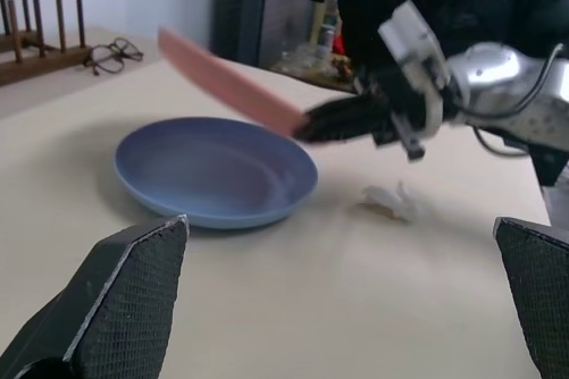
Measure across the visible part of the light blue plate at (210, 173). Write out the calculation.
True span ~ 18.0 cm
Endpoints: (118, 173), (317, 173)
Apparent span = 317 - 118 = 199 px
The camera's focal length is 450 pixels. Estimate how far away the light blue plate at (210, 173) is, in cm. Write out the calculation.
Distance from the camera = focal length * true span / apparent span = 450 * 18.0 / 199 = 40.7 cm
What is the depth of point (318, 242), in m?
0.381
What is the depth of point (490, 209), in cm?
48.5
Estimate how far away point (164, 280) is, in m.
0.088
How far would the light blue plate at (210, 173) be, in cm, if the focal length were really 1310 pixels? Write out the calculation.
Distance from the camera = focal length * true span / apparent span = 1310 * 18.0 / 199 = 118.5 cm
